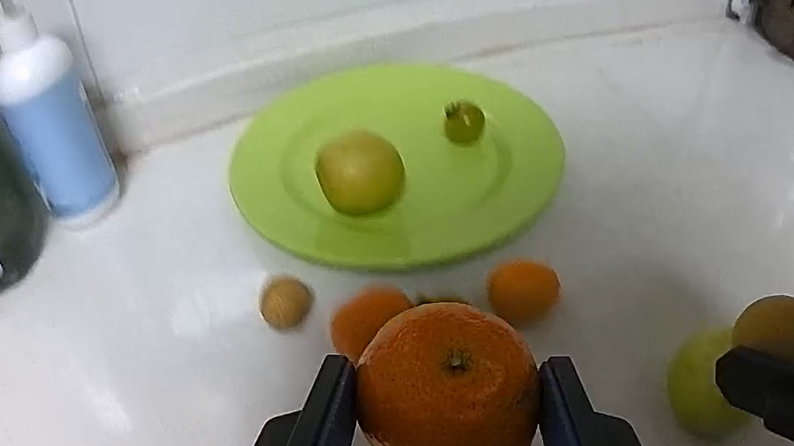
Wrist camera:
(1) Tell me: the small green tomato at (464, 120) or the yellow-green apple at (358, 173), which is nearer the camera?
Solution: the yellow-green apple
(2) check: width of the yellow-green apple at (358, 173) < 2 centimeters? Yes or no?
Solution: no
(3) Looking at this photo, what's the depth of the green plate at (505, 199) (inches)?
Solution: 13.0 inches
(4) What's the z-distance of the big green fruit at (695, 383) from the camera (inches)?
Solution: 8.4 inches
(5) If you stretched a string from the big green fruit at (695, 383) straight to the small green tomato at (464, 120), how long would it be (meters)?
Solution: 0.233 meters
